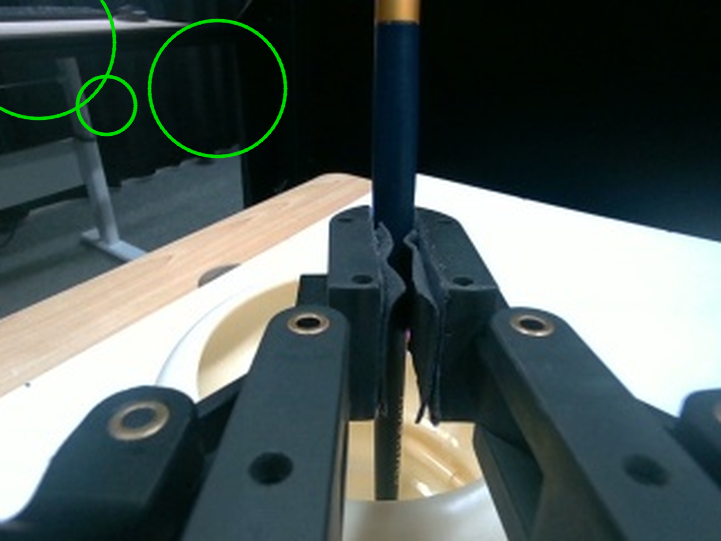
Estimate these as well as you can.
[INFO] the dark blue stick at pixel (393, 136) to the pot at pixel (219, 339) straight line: 65 millimetres
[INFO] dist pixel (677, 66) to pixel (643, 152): 118 millimetres
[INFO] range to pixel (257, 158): 1427 millimetres
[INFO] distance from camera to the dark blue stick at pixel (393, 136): 103 millimetres
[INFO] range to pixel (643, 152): 718 millimetres
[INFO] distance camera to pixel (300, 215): 474 millimetres
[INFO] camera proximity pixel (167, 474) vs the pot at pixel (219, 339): pixel (167, 474)
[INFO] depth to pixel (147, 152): 2210 millimetres
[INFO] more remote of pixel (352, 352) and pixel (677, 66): pixel (677, 66)
